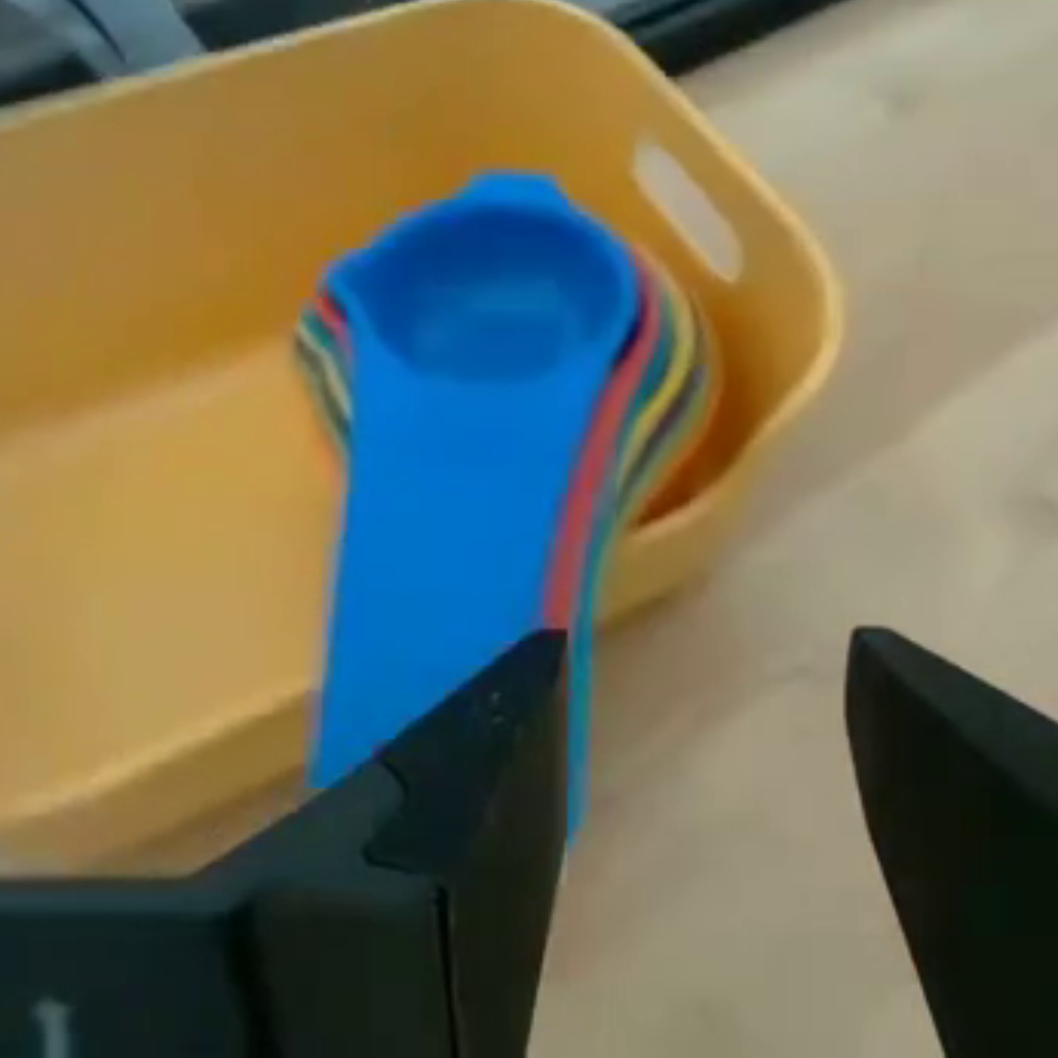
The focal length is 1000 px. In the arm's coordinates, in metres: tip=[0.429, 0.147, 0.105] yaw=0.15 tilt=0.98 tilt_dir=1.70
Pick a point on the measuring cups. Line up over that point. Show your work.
Measuring cups: pixel (501, 369)
Spot straight below the gripper: (661, 932)
Offset right in the picture ≈ -0.032 m
Offset up in the picture ≈ 0.083 m
Picture right, in the arm's axes = (cos(yaw), sin(yaw)) = (cos(0.15), sin(0.15)) = (0.989, 0.149)
Picture up, in the arm's axes = (-sin(yaw), cos(yaw)) = (-0.149, 0.989)
Move = offset right × picture right + offset up × picture up = -0.032 × (0.989, 0.149) + 0.083 × (-0.149, 0.989) = (-0.044, 0.077) m
New position = tip + move = (0.429, 0.147) + (-0.044, 0.077) = (0.385, 0.224) m
Length of the move = √((-0.044)² + 0.077²) = 0.089 m
Lined up to begin with (within 0.02 m)? 0.089 ≥ 0.02, so no
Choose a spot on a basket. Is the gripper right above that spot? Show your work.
Basket: pixel (7, 538)
Spot straight below the gripper: (661, 932)
Offset right in the picture ≈ -0.158 m
Offset up in the picture ≈ 0.090 m
Picture right, in the arm's axes = (cos(yaw), sin(yaw)) = (cos(0.15), sin(0.15)) = (0.989, 0.149)
Picture up, in the arm's axes = (-sin(yaw), cos(yaw)) = (-0.149, 0.989)
Move = offset right × picture right + offset up × picture up = -0.158 × (0.989, 0.149) + 0.090 × (-0.149, 0.989) = (-0.170, 0.065) m
New position = tip + move = (0.429, 0.147) + (-0.170, 0.065) = (0.259, 0.212) m
Length of the move = √((-0.170)² + 0.065²) = 0.182 m
Lined up (within 0.02 m)? 0.182 ≥ 0.02, so no
